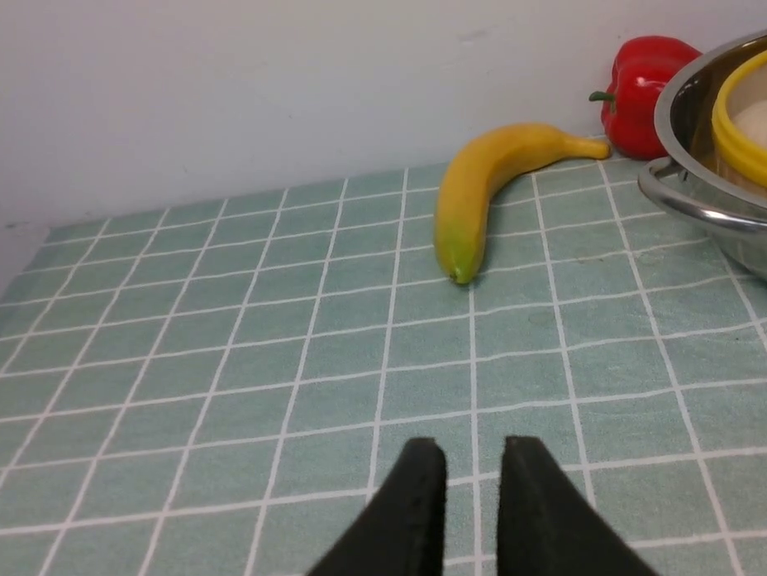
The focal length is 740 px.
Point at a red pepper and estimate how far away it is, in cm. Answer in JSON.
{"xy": [653, 56], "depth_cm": 48.3}
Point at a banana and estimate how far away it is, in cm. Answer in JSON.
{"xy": [513, 150], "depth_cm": 50.1}
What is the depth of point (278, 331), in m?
0.42
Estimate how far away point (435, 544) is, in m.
0.09
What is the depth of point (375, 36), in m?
0.50
